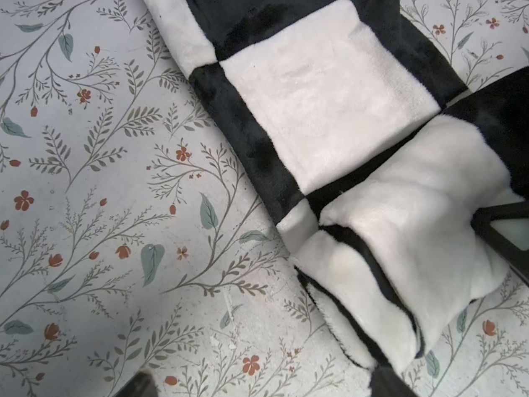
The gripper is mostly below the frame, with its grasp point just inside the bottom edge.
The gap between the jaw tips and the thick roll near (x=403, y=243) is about 5.2 in.
